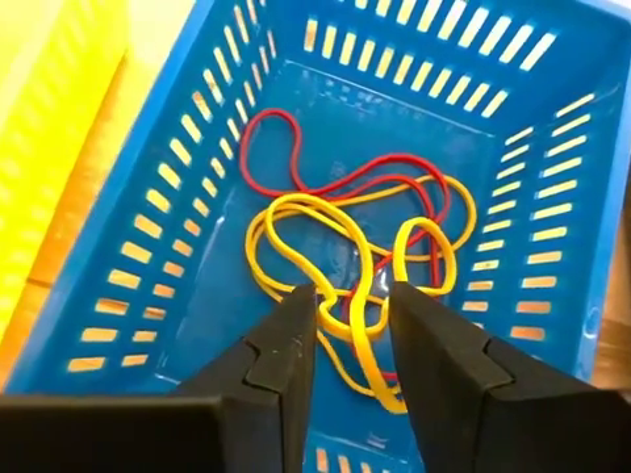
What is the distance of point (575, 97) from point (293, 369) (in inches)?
4.66

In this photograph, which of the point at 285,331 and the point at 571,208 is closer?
the point at 285,331

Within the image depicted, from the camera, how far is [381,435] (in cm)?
13.9

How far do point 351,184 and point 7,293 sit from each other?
0.373 feet

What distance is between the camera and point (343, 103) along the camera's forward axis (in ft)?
0.529

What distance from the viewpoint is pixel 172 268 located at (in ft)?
0.427

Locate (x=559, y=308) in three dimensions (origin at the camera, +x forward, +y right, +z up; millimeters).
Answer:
(104, 61, -18)

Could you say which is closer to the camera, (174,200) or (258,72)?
(174,200)

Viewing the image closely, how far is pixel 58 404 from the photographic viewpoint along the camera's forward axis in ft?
0.112

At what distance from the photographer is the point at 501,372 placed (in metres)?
0.063

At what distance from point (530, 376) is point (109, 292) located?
9.0 centimetres

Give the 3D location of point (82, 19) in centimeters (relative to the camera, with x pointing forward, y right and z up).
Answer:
(11.6, -6.4, 5.9)

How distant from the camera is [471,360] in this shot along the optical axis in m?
0.067

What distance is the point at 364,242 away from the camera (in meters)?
0.144

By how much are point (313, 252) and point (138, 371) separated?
65 mm

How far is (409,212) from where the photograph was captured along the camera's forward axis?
154mm

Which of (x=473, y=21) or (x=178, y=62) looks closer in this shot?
(x=178, y=62)

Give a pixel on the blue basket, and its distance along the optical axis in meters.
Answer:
(455, 145), 0.161 meters
